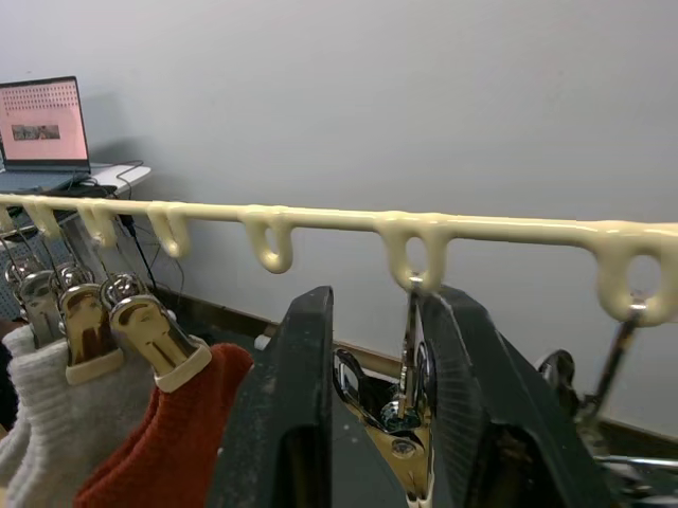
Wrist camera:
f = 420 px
which is nearer, the silver clip at (405, 424) or the spot at pixel (296, 368)
Tell me briefly.
The spot at pixel (296, 368) sits closer.
Could you tell me how far apart the spot at pixel (244, 406) and the silver clip at (405, 424) really are? Tell me briefly.
Straight line: 4.8 centimeters.
whats closer to the camera the spot at pixel (244, 406) or the spot at pixel (100, 170)
Tell me briefly.
The spot at pixel (244, 406), I think.
The spot at pixel (323, 323) and the spot at pixel (308, 29): which of them is farther from the lens? Tell me briefly.
I think the spot at pixel (308, 29).
Find the distance between the spot at pixel (397, 412) and the camera. Tell me briefly.
It's roughly 9.9 centimeters from the lens.
Next, the distance between the spot at pixel (296, 368) and the spot at pixel (323, 323). Tell me briefly.
That's roughly 1.3 centimeters.
